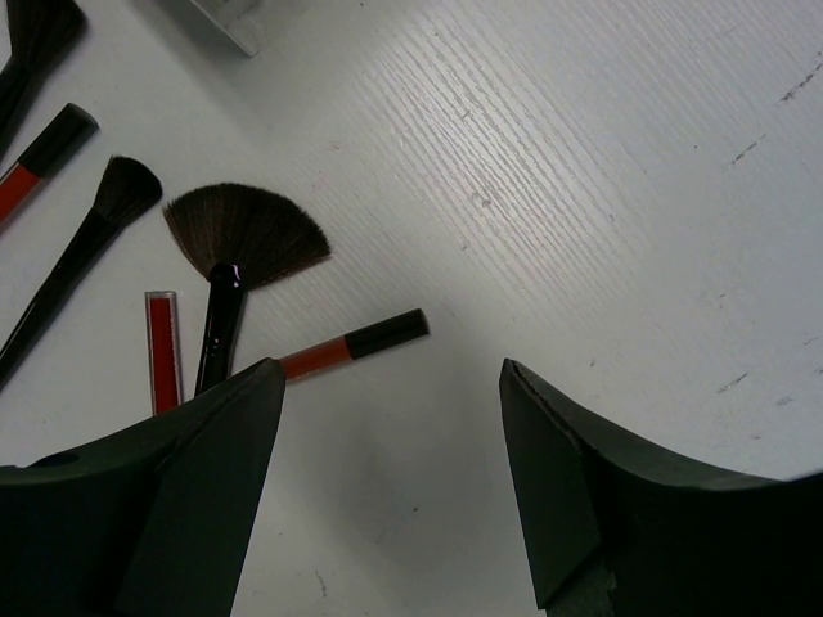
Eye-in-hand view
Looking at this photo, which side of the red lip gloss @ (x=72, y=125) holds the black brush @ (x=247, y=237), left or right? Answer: right
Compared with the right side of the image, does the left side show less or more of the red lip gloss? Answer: more
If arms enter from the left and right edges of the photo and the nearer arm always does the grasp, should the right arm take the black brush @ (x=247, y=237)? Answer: no
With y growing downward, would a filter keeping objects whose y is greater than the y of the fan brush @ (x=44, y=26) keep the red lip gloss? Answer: yes
